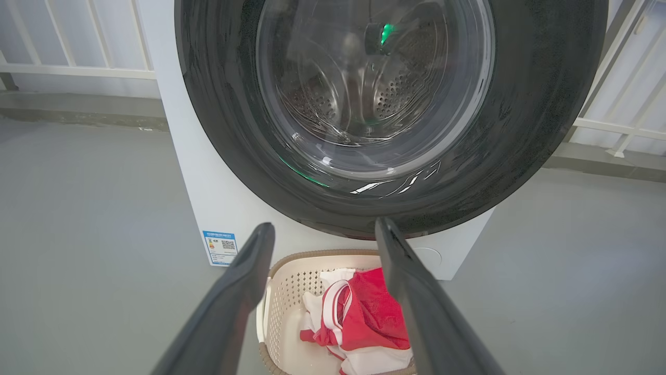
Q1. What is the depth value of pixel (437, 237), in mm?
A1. Roughly 513 mm.

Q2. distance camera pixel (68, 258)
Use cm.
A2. Looks like 56.0 cm.

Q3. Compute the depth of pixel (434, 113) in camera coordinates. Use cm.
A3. Looks like 37.7 cm.

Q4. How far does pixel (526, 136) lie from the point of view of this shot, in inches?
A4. Estimated at 12.2 in.

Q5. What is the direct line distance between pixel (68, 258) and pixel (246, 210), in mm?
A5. My estimate is 482 mm.

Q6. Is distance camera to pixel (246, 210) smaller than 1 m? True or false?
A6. true

